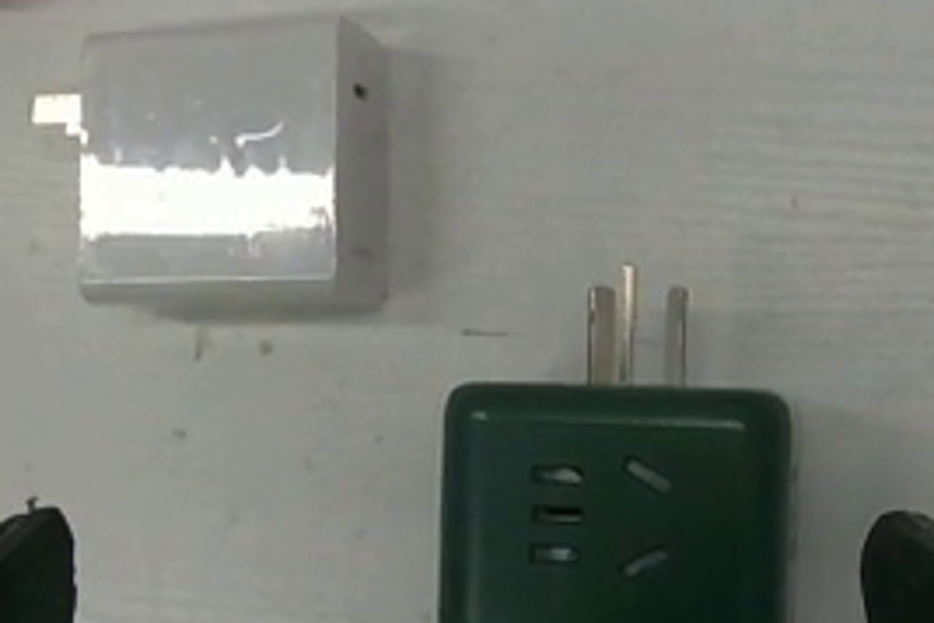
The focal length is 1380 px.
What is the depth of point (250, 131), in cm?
26.3
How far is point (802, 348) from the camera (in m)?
0.264
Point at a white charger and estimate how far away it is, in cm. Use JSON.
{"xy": [229, 134], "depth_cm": 26.4}
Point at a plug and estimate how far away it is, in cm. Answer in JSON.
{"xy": [617, 509], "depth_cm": 21.6}
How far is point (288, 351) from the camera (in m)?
0.291
